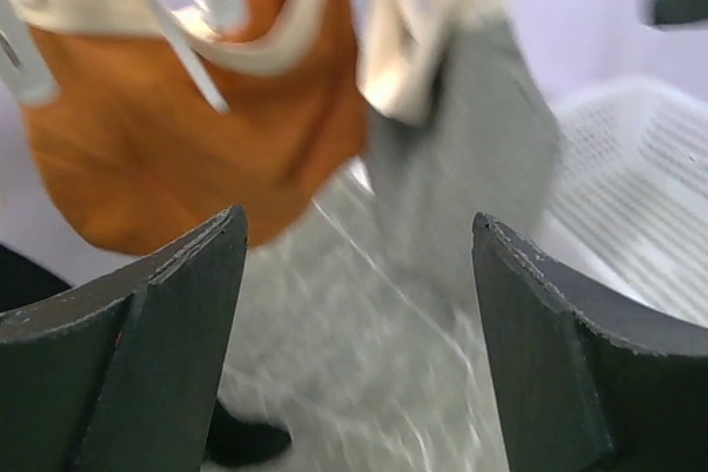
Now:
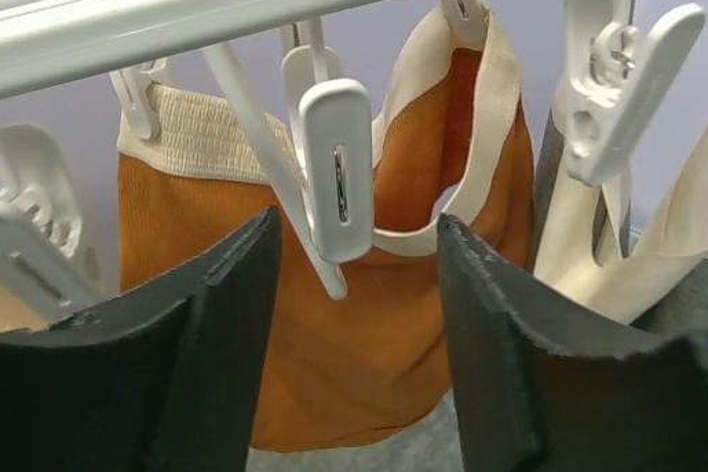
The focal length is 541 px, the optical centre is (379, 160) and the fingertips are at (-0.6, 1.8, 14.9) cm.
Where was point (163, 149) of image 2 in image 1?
[50, 12]
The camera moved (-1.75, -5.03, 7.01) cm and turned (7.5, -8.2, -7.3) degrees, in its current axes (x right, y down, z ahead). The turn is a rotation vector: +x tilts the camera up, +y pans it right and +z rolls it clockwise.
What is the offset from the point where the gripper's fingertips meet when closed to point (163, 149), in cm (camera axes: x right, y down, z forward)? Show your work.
In image 1: (50, 12)
Lens distortion: small
With the camera's turn undone = (50, 12) rotated by (-7.5, 8.2, 7.3) degrees = (170, 61)
Parallax in y = 61 − 149 = -88 px
Pixels from centre = 61 − 160 = -99 px
Depth = (focal length × move down − pixels from centre × move ahead) ÷ parallax = (541 × (-5.03) − (-99) × 7.01) ÷ (-88) = (-2721.23 − (-693.99)) ÷ (-88) = -2027.24 ÷ (-88) = 23.0 cm
Right of the camera = (x − centre x) × depth ÷ focal length = (163 − 379) × 23.0 ÷ 541 = -9.2 cm
Down from the camera = (y − centre y) × depth ÷ focal length = (149 − 160) × 23.0 ÷ 541 = -0.5 cm
From the fingertips = (right, down, depth) − fingertips = (-9.2, -0.5, 23.0) − (-0.6, 1.8, 14.9) = (-8.6, -2.3, 8.1) cm
Would the fingertips close on that exact spot? no
